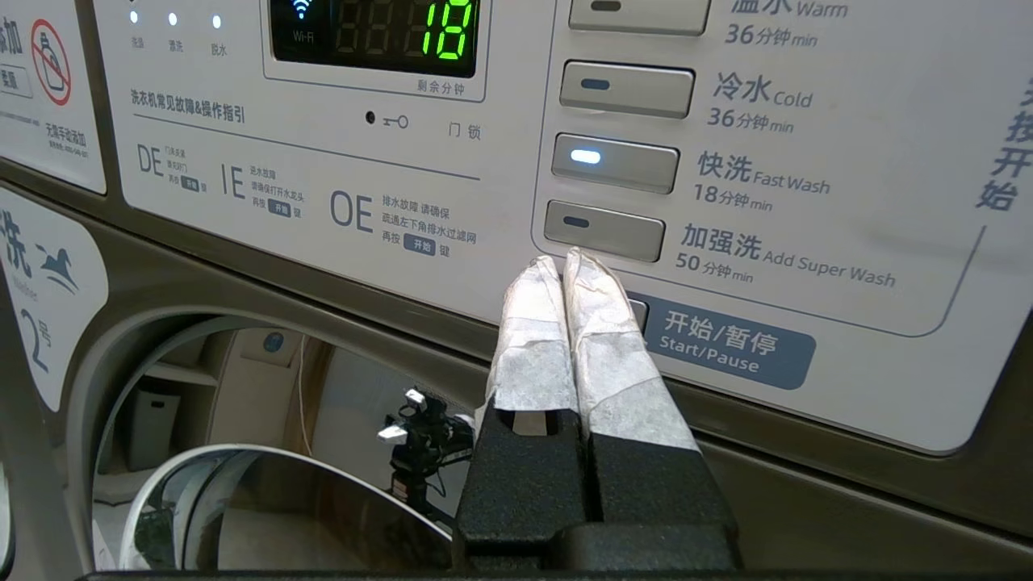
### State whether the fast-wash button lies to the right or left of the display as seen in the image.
right

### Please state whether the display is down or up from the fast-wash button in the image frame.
up

